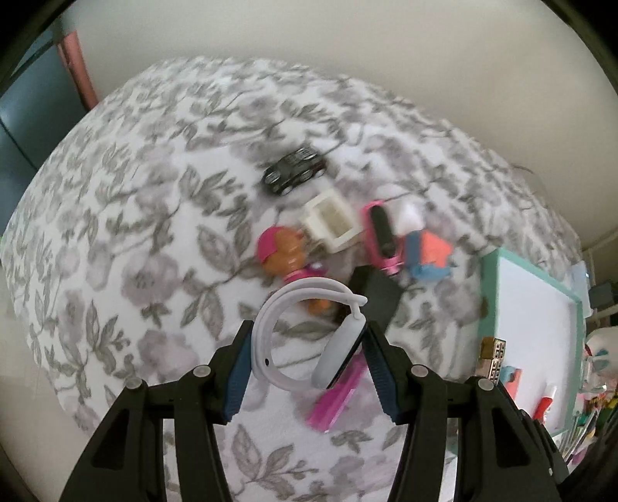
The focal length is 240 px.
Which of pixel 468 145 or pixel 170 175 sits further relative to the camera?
pixel 468 145

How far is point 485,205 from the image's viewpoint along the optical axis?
0.840 ft

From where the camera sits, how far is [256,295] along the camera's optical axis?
199 millimetres

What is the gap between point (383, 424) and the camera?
16.7cm

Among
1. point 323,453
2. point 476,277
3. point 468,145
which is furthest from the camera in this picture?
point 468,145

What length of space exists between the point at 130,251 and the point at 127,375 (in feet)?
0.419

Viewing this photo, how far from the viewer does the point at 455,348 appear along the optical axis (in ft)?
0.635

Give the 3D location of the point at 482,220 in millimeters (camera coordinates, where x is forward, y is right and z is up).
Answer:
(250, 232, 60)

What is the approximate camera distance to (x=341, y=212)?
0.660 ft

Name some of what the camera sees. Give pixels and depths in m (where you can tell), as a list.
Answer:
- pink watch [381, 235]: 0.177 m
- white smartwatch band [304, 336]
- pink lighter [336, 397]: 0.166 m
- black toy car [295, 172]: 0.222 m

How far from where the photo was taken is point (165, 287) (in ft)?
0.631

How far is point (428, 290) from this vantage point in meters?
0.212

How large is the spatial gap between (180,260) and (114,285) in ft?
0.280

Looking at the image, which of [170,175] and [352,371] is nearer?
[352,371]

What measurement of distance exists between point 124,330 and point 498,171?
0.581m

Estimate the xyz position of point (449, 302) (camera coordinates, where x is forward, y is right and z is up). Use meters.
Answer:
(0.210, 0.144, -0.038)

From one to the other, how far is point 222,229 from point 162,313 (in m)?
0.098

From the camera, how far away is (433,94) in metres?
0.319
